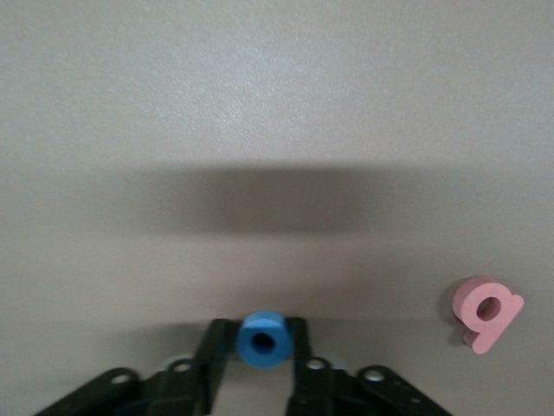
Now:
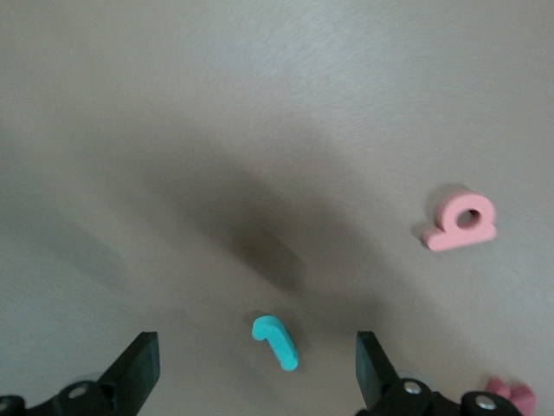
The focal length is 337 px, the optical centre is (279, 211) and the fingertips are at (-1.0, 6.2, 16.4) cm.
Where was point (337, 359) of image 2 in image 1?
out of view
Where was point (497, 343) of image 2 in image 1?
out of view
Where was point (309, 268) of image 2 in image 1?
out of view
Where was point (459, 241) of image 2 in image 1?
[494, 335]
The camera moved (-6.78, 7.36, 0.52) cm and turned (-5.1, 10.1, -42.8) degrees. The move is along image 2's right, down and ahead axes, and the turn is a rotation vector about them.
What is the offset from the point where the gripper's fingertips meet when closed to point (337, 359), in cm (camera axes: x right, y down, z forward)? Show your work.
Same point in image 1: out of view, so can't triangulate
Depth by eye ~ 18.9 cm
Right of the camera = (x - centre x) * depth / focal length = (337 - 279) * 18.9 / 337 = 3.3 cm
Down from the camera = (y - centre y) * depth / focal length = (359 - 211) * 18.9 / 337 = 8.3 cm
Offset = (right, down, depth) - fingertips = (3.3, 8.3, 18.9) - (-1.0, 6.2, 16.4) = (4.3, 2.1, 2.5) cm
If I closed now, would that point be between the fingertips? no
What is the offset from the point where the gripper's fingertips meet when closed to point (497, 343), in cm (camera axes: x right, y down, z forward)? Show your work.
Same point in image 1: out of view, so can't triangulate
Depth by eye ~ 18.5 cm
Right of the camera = (x - centre x) * depth / focal length = (497 - 279) * 18.5 / 337 = 12.0 cm
Down from the camera = (y - centre y) * depth / focal length = (343 - 211) * 18.5 / 337 = 7.2 cm
Offset = (right, down, depth) - fingertips = (12.0, 7.2, 18.5) - (-1.0, 6.2, 16.4) = (13.0, 1.0, 2.1) cm
If I closed now, would that point be between the fingertips? no
